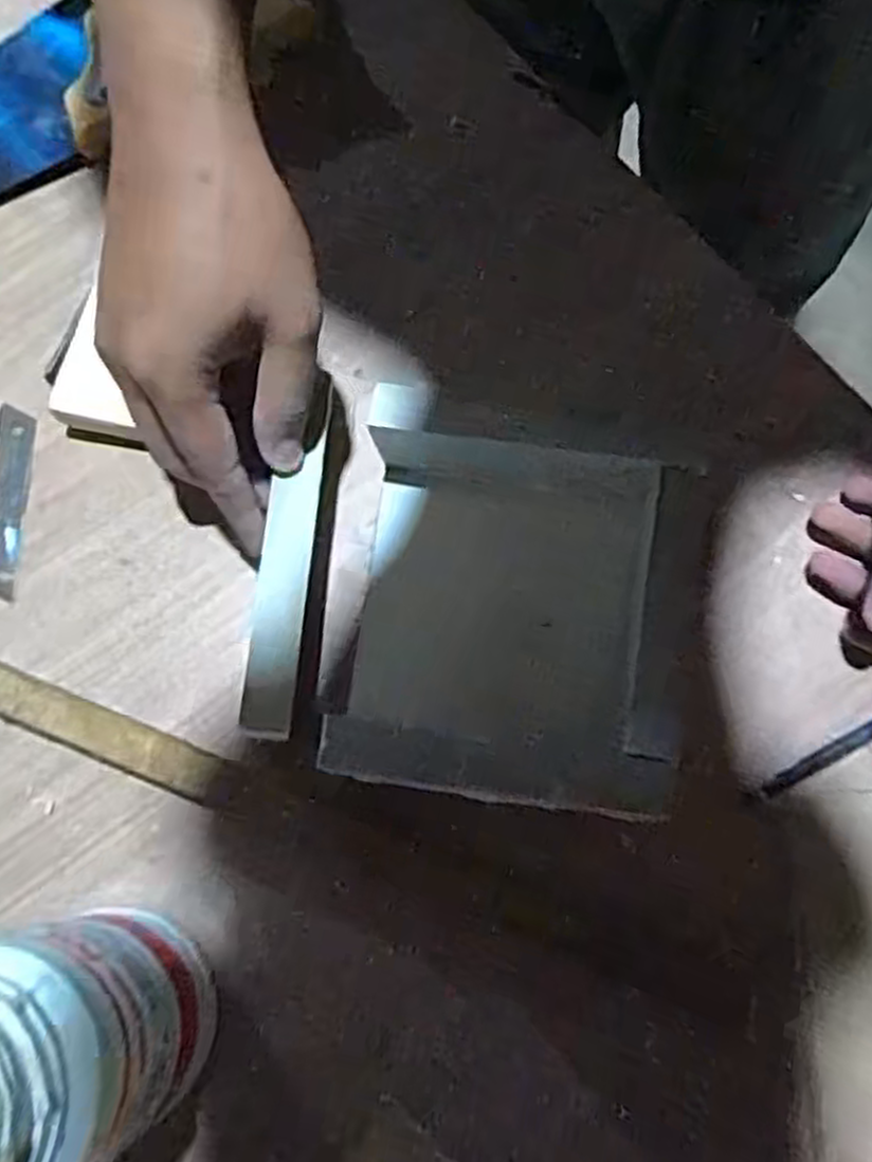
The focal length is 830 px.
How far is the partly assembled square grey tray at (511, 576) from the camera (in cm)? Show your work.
Edges: (552, 438), (492, 803)
Real span ≈ 16.2 cm
Span in the image = √((552 − 492)² + (803 − 438)²) = 370 px
Distance from the camera = focal length × real span ÷ span in the image = 830 × 16.2 ÷ 370 = 36.3 cm
